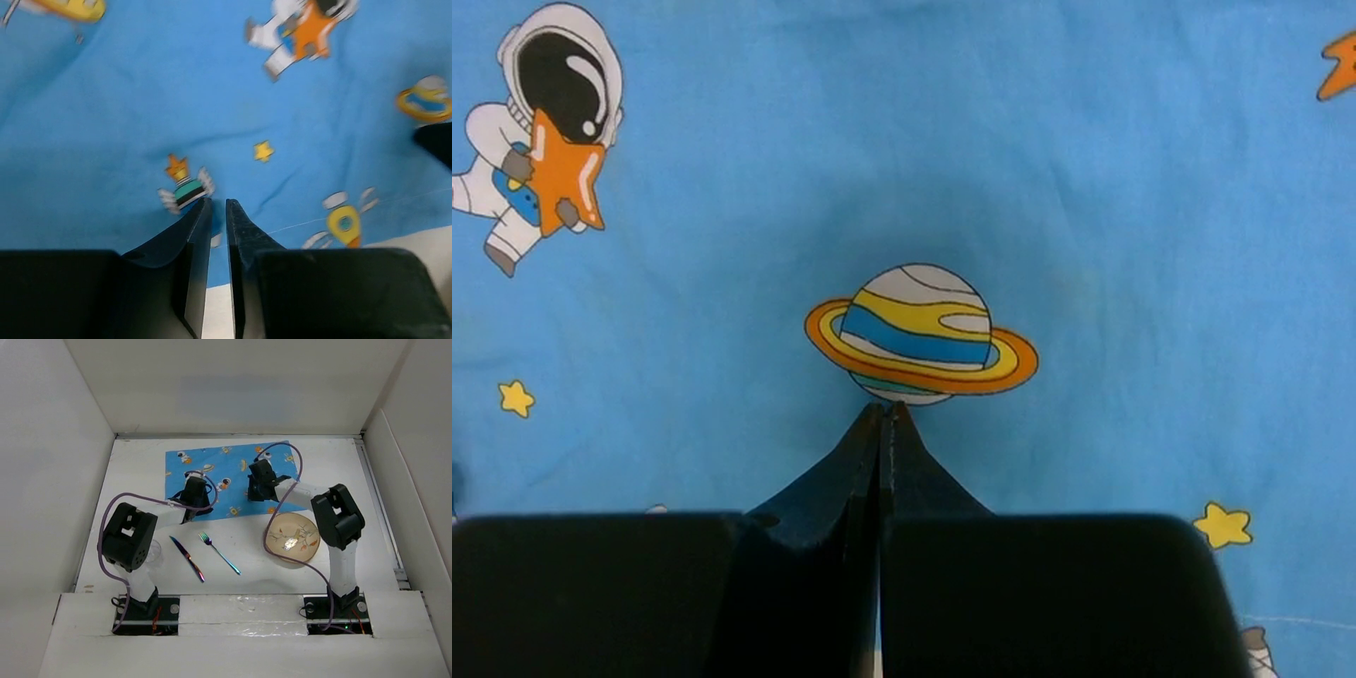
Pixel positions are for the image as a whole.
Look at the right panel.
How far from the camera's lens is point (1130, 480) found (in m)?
0.14

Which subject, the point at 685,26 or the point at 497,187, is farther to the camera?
the point at 497,187

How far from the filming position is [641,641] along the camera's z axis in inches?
1.15

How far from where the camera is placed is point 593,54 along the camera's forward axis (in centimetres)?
13.9

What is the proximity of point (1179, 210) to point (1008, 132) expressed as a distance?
4.1cm

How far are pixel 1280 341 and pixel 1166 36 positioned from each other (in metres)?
0.07

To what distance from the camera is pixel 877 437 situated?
11.4 centimetres

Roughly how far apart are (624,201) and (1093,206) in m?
0.12

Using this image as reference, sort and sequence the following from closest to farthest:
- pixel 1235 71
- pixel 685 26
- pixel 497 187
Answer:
pixel 1235 71 < pixel 685 26 < pixel 497 187

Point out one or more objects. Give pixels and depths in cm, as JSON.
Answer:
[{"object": "mat", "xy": [1088, 169], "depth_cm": 12.3}]

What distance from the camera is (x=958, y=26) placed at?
0.398 ft

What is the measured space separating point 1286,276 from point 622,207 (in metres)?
0.16

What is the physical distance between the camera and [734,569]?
33mm

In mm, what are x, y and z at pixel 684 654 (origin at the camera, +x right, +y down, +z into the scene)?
(-12, 16, 29)

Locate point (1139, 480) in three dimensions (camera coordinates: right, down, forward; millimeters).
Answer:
(58, 35, 140)

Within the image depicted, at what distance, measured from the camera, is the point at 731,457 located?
164 mm

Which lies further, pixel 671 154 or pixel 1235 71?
pixel 671 154

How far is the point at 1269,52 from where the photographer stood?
0.11 m
